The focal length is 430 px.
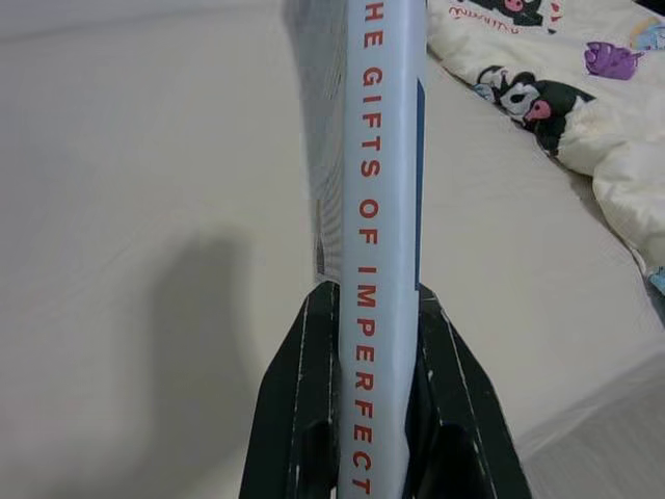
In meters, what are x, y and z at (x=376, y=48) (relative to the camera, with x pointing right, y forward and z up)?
(0.007, 0.072, 0.034)

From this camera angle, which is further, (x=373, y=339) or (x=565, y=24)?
(x=565, y=24)

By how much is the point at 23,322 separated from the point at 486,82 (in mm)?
778

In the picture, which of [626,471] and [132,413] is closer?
[132,413]

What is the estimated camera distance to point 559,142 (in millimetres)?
691

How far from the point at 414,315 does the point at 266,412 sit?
0.092ft

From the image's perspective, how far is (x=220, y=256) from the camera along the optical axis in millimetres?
499

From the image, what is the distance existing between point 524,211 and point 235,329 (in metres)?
0.44

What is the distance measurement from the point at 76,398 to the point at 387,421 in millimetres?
429

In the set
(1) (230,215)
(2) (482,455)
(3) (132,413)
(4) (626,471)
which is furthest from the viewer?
(4) (626,471)

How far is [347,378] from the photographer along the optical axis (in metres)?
0.07

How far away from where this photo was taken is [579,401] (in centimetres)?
46.7

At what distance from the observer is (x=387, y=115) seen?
71 mm

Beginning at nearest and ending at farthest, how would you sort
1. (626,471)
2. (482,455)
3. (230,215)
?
(482,455), (230,215), (626,471)

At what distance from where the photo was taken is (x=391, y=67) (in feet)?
0.23

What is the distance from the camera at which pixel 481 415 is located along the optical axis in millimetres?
64

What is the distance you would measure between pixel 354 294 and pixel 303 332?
0.044 feet

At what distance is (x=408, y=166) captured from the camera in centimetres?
7.1

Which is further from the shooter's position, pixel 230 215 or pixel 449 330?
pixel 230 215

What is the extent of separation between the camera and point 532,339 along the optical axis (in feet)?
1.60

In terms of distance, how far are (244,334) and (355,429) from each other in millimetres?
394

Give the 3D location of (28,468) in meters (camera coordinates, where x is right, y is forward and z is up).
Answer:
(-0.263, 0.365, -0.189)

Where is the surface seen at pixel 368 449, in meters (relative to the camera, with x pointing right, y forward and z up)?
(0.006, 0.070, -0.033)
